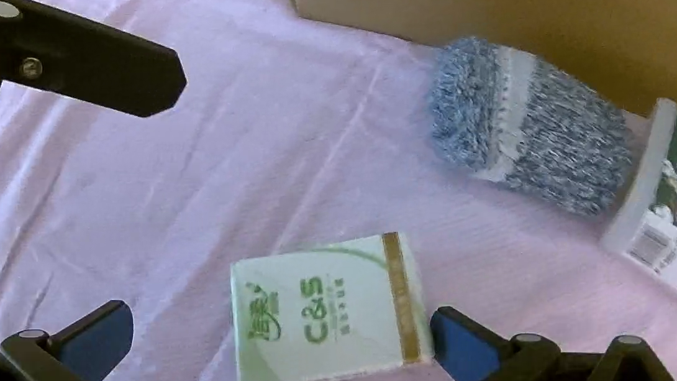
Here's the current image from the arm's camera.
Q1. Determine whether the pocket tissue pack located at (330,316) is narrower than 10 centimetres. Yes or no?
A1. yes

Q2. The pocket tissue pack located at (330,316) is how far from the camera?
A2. about 14.3 centimetres

